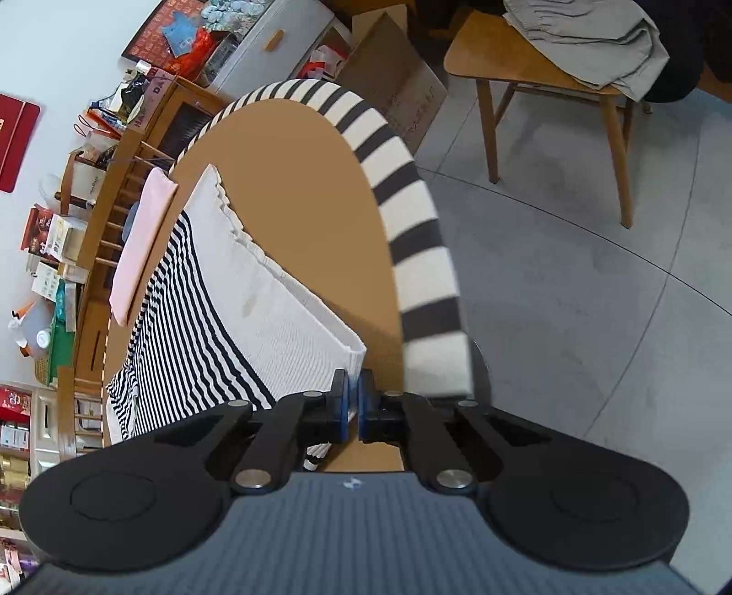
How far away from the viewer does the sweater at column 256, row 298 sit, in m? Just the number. 0.256
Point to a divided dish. No divided dish in view.
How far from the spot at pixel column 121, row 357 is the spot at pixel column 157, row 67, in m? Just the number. 0.844
